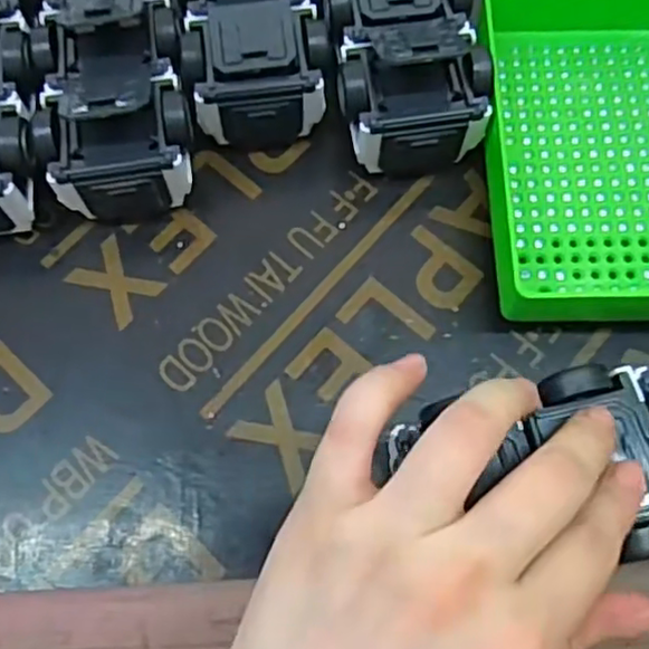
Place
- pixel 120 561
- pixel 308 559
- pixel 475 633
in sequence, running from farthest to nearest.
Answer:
pixel 120 561 → pixel 308 559 → pixel 475 633

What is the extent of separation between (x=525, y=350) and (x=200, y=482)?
5.55 inches

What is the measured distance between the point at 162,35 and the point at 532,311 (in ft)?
0.618

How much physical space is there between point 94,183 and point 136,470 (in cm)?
11.5

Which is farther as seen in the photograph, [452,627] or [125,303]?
[125,303]

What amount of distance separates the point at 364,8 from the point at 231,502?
210mm

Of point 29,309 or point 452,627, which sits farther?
point 29,309

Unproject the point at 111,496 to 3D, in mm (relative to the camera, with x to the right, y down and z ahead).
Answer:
(-83, 66, 280)

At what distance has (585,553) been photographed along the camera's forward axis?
206mm

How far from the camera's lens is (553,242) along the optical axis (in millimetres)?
302

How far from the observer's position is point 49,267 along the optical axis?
30.7 cm

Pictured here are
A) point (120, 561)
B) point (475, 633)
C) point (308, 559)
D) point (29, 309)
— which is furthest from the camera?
point (29, 309)

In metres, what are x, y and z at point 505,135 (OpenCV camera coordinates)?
(0.080, -0.083, 0.317)

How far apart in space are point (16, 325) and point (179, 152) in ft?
0.331

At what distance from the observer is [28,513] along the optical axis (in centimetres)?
27.6

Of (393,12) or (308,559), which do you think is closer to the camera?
(308,559)

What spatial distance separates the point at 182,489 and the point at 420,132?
0.557 ft

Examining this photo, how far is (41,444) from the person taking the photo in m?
0.285

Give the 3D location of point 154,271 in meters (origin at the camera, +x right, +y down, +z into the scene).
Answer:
(-0.073, -0.023, 0.308)

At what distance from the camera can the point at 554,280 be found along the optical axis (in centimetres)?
29.7

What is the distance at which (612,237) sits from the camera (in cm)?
30.2

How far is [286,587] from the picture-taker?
205 mm

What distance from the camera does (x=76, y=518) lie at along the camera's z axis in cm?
27.6
